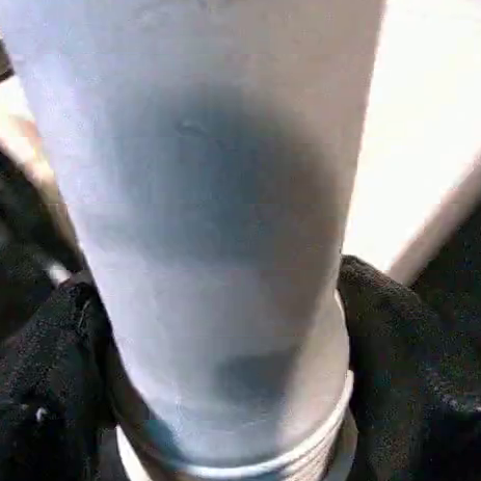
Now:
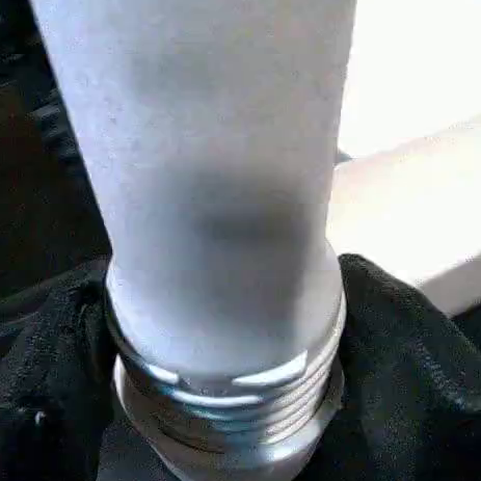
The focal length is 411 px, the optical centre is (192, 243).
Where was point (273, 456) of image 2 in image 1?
out of view
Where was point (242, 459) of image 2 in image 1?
out of view
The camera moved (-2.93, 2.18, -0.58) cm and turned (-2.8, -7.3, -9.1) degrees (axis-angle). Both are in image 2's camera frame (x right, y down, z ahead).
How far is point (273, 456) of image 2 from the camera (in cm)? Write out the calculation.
Same point in image 1: out of view, so can't triangulate
Depth ≈ 8.4 cm
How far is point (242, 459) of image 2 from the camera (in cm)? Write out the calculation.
Same point in image 1: out of view, so can't triangulate
Depth ≈ 8.4 cm
